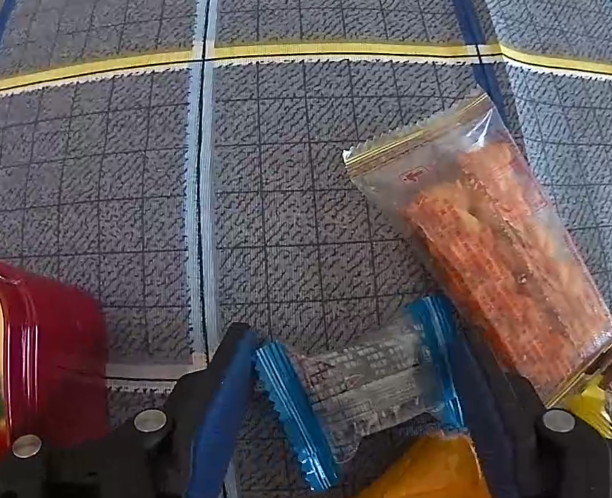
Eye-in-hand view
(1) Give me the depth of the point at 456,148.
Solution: 4.9 inches
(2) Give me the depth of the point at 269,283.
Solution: 5.2 inches
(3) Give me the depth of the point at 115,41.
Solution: 5.8 inches
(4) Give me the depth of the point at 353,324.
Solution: 5.1 inches
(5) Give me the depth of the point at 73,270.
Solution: 5.2 inches
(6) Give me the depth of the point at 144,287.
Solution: 5.2 inches
